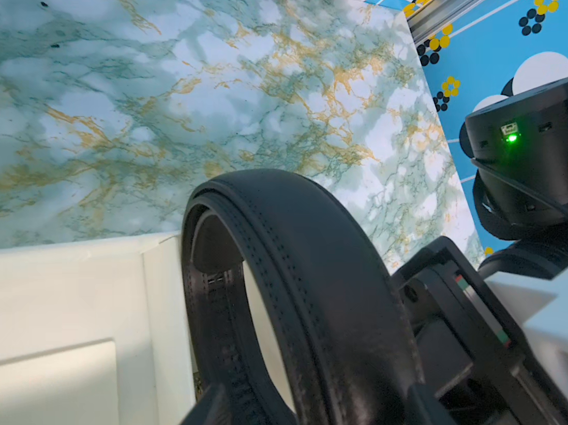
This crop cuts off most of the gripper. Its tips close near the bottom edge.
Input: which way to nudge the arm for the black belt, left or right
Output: Right.
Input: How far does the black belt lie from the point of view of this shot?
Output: Approx. 9.1 cm.
